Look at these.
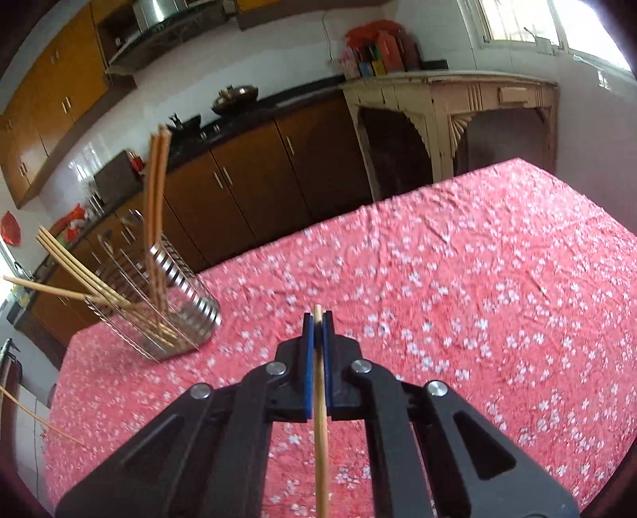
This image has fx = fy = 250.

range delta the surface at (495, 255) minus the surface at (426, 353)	48 millimeters.
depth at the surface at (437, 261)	260 millimeters.
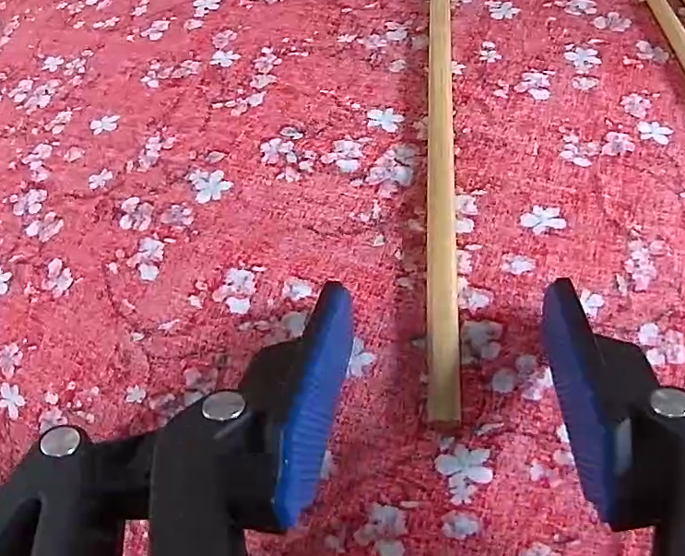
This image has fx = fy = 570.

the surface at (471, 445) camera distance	117 millimeters.
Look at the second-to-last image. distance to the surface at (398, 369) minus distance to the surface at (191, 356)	-73 millimeters.
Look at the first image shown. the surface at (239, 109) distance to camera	1231 millimeters.
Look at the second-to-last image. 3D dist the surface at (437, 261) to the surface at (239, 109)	1469 millimeters.
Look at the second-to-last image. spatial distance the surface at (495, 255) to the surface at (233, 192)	1323 millimeters.
